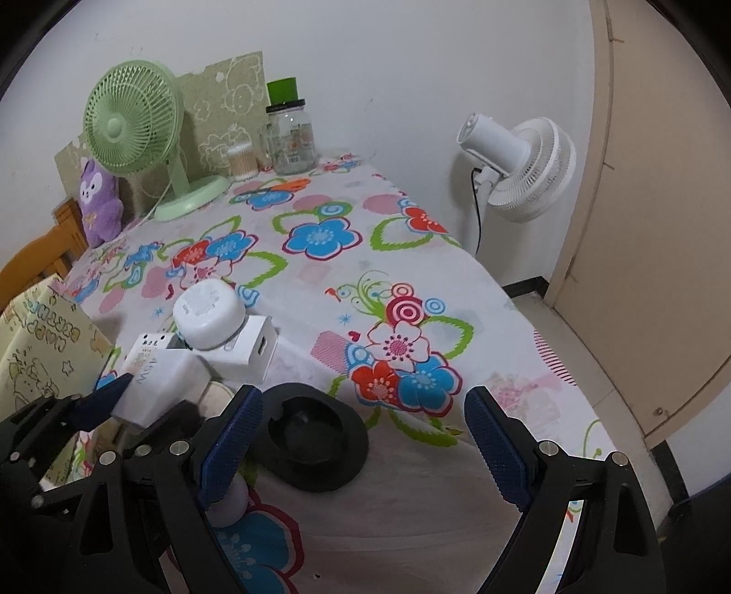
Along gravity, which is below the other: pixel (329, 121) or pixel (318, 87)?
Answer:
pixel (329, 121)
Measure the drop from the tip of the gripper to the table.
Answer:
24 millimetres
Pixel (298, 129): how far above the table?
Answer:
83 millimetres
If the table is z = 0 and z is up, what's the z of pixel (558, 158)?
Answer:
43 millimetres
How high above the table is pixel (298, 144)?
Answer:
57 millimetres
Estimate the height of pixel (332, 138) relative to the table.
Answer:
31 millimetres
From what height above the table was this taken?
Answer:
142 millimetres
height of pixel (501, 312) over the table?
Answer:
0 millimetres
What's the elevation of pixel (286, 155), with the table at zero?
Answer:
40 millimetres
